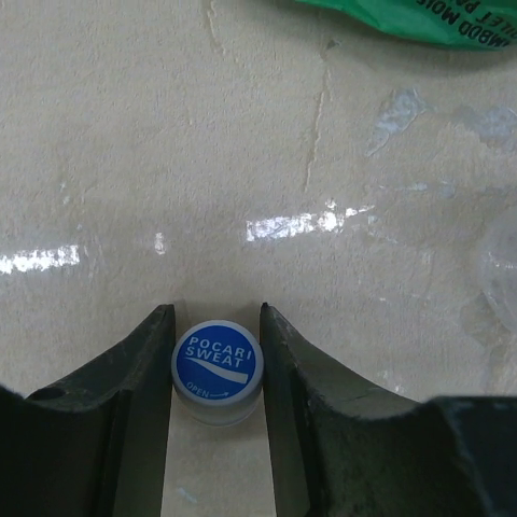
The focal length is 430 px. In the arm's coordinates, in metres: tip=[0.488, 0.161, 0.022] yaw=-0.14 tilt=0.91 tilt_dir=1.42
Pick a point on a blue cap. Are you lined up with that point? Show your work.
Blue cap: at (217, 355)
Going straight down, the gripper lands at: (217, 315)
Gap right in the image ≈ 0.000 m
Gap up in the image ≈ -0.011 m
Image right, in the arm's axes = (cos(yaw), sin(yaw)) = (cos(-0.14), sin(-0.14)) = (0.990, -0.140)
Image up, in the arm's axes = (-sin(yaw), cos(yaw)) = (0.140, 0.990)
Move = gap right * image right + gap up * image up = 0.000 * (0.990, -0.140) + (-0.011) * (0.140, 0.990) = (-0.002, -0.011) m
New position = tip + move = (0.488, 0.161) + (-0.002, -0.011) = (0.486, 0.150) m
Distance to move = sqrt((-0.002)^2 + (-0.011)^2) = 0.011 m
Lined up (within 0.02 m)? 0.011 < 0.02, so yes
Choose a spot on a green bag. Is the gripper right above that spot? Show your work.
Green bag: at (461, 24)
Going straight down, the gripper lands at: (217, 315)
Gap right in the image ≈ 0.074 m
Gap up in the image ≈ 0.089 m
Image right, in the arm's axes = (cos(yaw), sin(yaw)) = (cos(-0.14), sin(-0.14)) = (0.990, -0.140)
Image up, in the arm's axes = (-sin(yaw), cos(yaw)) = (0.140, 0.990)
Move = gap right * image right + gap up * image up = 0.074 * (0.990, -0.140) + 0.089 * (0.140, 0.990) = (0.086, 0.078) m
New position = tip + move = (0.488, 0.161) + (0.086, 0.078) = (0.574, 0.239) m
Distance to move = sqrt(0.086^2 + 0.078^2) = 0.116 m
Lined up (within 0.02 m)? 0.116 >= 0.02, so no
